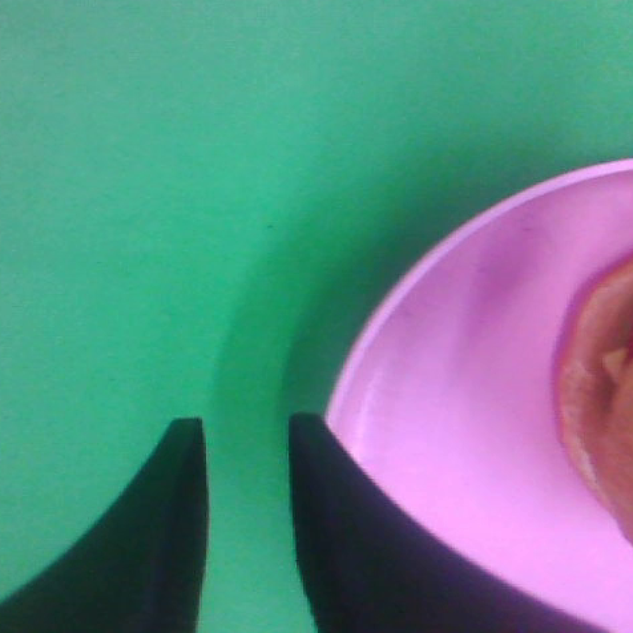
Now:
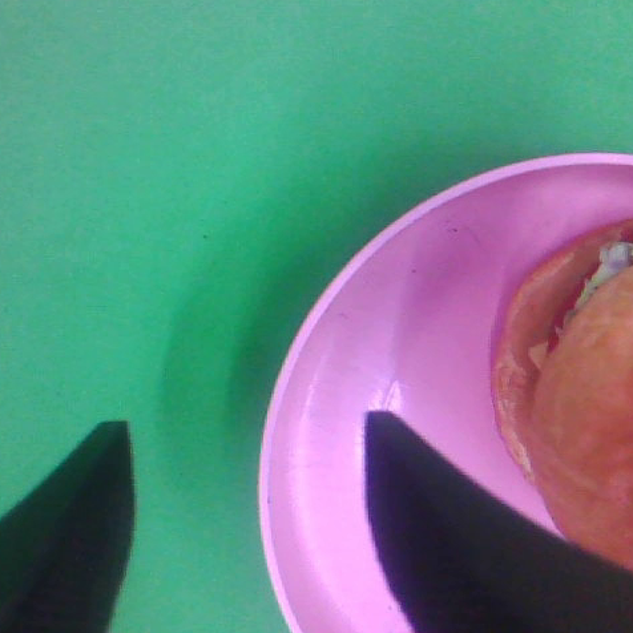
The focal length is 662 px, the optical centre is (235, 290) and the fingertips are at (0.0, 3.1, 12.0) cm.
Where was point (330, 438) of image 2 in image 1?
[387, 437]
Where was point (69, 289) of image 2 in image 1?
[132, 276]
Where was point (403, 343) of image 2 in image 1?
[466, 344]
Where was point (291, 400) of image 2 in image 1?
[352, 398]
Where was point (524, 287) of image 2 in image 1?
[598, 292]
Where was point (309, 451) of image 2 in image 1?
[365, 448]
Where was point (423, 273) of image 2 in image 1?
[491, 272]
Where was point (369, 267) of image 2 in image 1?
[439, 264]
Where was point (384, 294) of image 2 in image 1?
[450, 292]
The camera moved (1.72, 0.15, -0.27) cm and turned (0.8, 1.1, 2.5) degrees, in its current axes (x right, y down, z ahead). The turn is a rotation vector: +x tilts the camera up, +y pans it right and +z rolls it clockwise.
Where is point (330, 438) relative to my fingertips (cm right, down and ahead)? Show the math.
Match in image 1: (387, 437)
Lens distortion: small
Corrected for the turn = (387, 437) rotated by (-0.8, -1.1, -2.5) degrees = (381, 440)
Disparity in x = 381 - 330 = 51 px
Pixels from centre = 381 - 235 = 146 px
Depth = (focal length · move right - pixels from centre · move ahead) / disparity = (662 · 1.72 - 146 · (-0.27)) / 51 = (1138.64 - (-39.42)) / 51 = 1178.06 / 51 = 23.1 cm
Right of the camera = (x - centre x) · depth / focal length = (330 - 235) · 23.1 / 662 = 3.3 cm
Down from the camera = (y - centre y) · depth / focal length = (438 - 290) · 23.1 / 662 = 5.2 cm
From the fingertips = (right, down, depth) - fingertips = (3.3, 5.2, 23.1) - (0.0, 3.1, 12.0) = (3.3, 2.1, 11.1) cm
Between the fingers? no
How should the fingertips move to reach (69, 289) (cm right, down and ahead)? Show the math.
Match in image 1: (132, 276)
Lens distortion: small
Corrected for the turn = (132, 276) rotated by (-0.8, -1.1, -2.5) degrees = (119, 290)
Disparity in x = 119 - 69 = 50 px
Pixels from centre = 119 - 235 = -116 px
Depth = (focal length · move right - pixels from centre · move ahead) / disparity = (662 · 1.72 - (-116) · (-0.27)) / 50 = (1138.64 - 31.32) / 50 = 1107.32 / 50 = 22.1 cm
Right of the camera = (x - centre x) · depth / focal length = (69 - 235) · 22.1 / 662 = -5.5 cm
Down from the camera = (y - centre y) · depth / focal length = (289 - 290) · 22.1 / 662 = 0.0 cm
From the fingertips = (right, down, depth) - fingertips = (-5.5, 0.0, 22.1) - (0.0, 3.1, 12.0) = (-5.5, -3.1, 10.1) cm
Between the fingers? no
